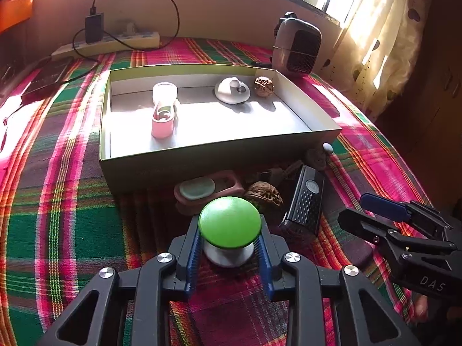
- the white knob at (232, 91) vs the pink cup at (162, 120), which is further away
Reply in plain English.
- Depth comparison of the white knob at (232, 91) and the pink cup at (162, 120): the farther is the white knob.
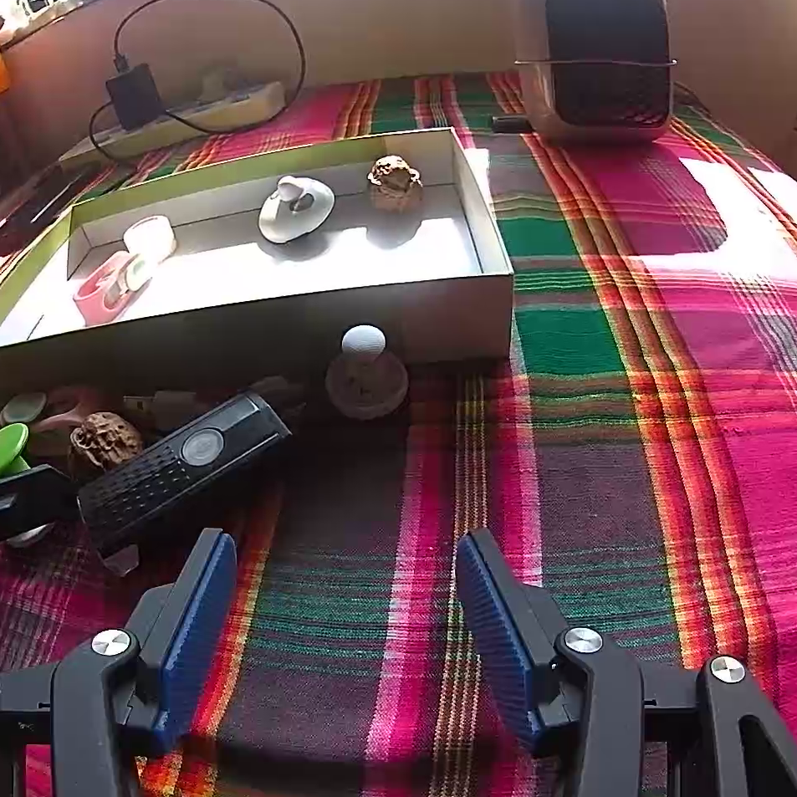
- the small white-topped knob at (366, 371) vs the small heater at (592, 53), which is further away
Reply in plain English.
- Depth comparison of the small white-topped knob at (366, 371) and the small heater at (592, 53): the farther is the small heater.
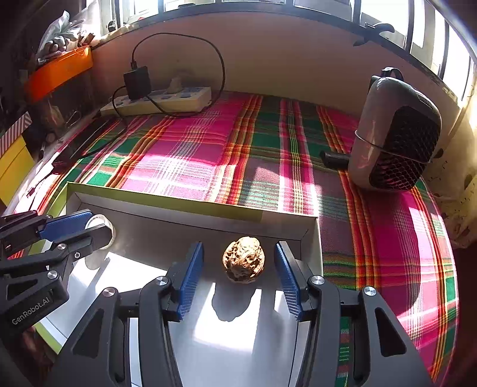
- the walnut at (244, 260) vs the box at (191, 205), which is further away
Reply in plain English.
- Depth comparison of the walnut at (244, 260) and the box at (191, 205): the farther is the box.
